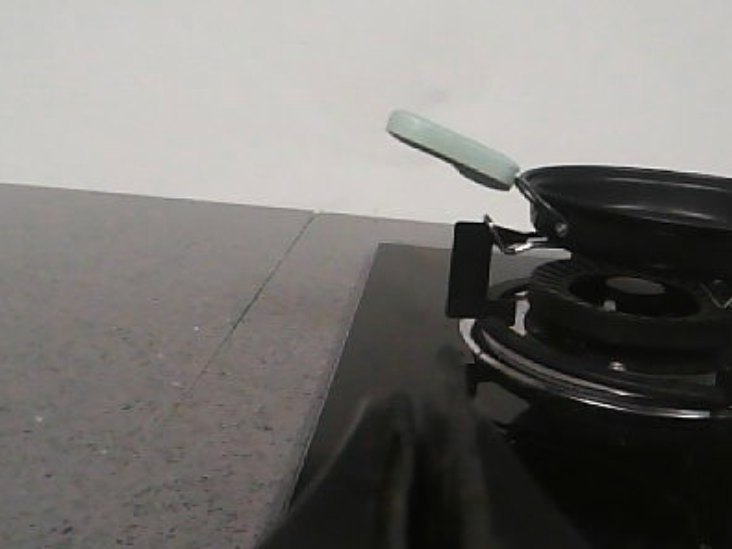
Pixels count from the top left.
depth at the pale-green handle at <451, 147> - 39.2 centimeters.
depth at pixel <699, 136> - 70.7 centimeters.
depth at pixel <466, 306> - 46.0 centimeters.
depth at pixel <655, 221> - 38.2 centimeters.
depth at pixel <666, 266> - 39.0 centimeters.
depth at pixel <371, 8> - 69.9 centimeters.
